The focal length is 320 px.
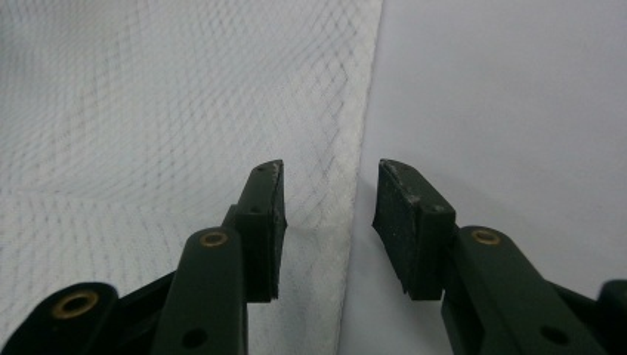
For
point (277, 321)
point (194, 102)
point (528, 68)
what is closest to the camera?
point (277, 321)

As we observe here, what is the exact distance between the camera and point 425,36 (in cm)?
15.0

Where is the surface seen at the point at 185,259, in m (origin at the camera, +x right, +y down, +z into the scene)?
(-0.025, 0.016, 0.064)

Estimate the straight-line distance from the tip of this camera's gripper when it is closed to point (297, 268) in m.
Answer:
0.031

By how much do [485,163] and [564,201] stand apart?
27 mm

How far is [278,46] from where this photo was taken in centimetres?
16.7

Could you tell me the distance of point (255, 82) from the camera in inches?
6.30

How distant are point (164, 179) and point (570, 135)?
162 mm

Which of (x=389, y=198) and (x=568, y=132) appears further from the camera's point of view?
(x=568, y=132)

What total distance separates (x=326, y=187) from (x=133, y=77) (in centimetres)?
13.2

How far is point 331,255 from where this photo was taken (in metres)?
0.117

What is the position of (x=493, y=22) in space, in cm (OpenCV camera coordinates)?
(8.2, -7.0, 14.6)

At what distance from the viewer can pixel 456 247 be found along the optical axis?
0.067 metres

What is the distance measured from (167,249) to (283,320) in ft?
0.159

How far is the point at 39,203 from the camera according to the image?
0.503 feet

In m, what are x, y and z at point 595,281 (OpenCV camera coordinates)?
(0.086, 0.032, 0.097)

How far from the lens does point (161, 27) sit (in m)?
0.193

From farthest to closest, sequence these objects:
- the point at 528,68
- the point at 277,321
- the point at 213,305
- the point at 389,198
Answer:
the point at 528,68, the point at 277,321, the point at 389,198, the point at 213,305

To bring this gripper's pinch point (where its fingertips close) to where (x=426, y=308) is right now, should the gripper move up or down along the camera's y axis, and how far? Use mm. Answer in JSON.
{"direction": "down", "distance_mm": 36}

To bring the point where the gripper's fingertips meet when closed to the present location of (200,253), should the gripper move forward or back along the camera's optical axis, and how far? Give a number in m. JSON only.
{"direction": "back", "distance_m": 0.047}

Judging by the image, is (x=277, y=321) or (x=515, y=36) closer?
(x=277, y=321)

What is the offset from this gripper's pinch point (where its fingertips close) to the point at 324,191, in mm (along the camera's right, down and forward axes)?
(-4, -1, 15)

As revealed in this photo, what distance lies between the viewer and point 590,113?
11.9 centimetres

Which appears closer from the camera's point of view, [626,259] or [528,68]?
[626,259]

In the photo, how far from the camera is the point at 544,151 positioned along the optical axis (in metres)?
0.117

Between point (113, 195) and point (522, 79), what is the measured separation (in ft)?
0.600
